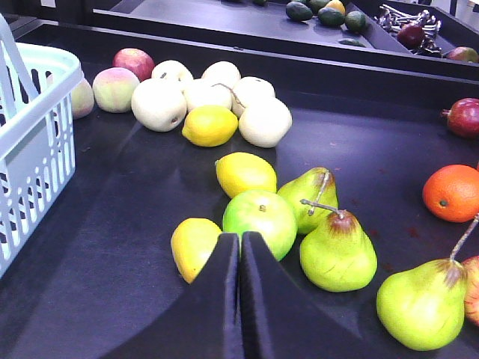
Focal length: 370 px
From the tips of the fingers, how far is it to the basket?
Approx. 320 millimeters
